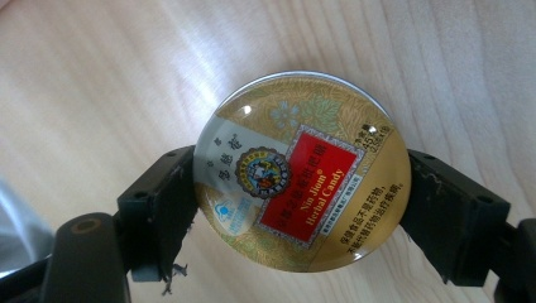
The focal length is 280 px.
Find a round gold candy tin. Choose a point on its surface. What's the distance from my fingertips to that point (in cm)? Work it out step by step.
Where the fingertips would meet: at (289, 172), depth ≈ 11.2 cm
Round gold candy tin: at (302, 178), depth ≈ 8.2 cm
Forward = object depth − fingertip depth = 8.2 − 11.2 = -3.0 cm
Right of the fingertips ≈ 0.2 cm
Down from the fingertips ≈ 0.0 cm
Distance = √(forward² + right² + down²) = √((-3.0)² + 0.2² + 0.0²) = 3.0 cm
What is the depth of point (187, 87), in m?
0.118
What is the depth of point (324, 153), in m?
0.079
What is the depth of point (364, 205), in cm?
8.4
